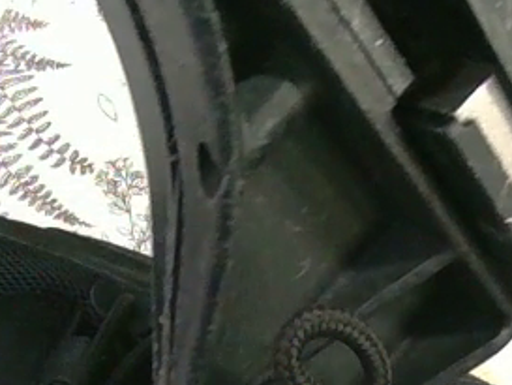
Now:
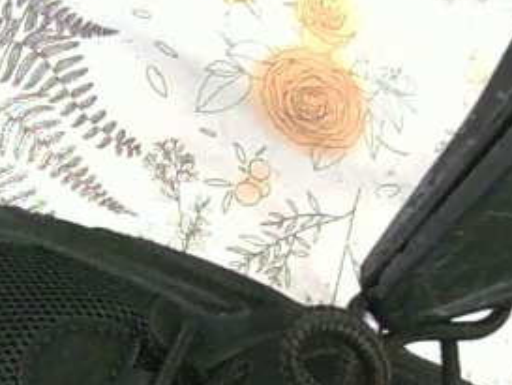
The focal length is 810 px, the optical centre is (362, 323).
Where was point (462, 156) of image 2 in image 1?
moved
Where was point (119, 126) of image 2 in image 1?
[72, 147]
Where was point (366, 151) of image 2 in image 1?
hidden
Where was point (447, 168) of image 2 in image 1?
moved
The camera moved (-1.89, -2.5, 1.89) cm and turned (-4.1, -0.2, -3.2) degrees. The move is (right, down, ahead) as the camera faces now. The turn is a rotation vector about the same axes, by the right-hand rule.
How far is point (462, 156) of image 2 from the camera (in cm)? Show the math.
Same point in image 1: it moved, so can't triangulate
Depth by eye ≈ 14.8 cm
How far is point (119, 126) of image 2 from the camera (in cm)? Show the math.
Same point in image 1: (72, 147)
Lens distortion: small
With the camera's turn undone = (72, 147) rotated by (4.1, 0.2, 3.2) degrees = (82, 69)
Disparity in y = 69 − 126 = -57 px
Pixels from centre = 69 − 323 = -254 px
Depth = (focal length × move down − pixels from centre × move ahead) ÷ disparity = (810 × (-2.5) − (-254) × 1.89) ÷ (-57) = (-2025 − (-480.06)) ÷ (-57) = -1544.94 ÷ (-57) = 27.1 cm
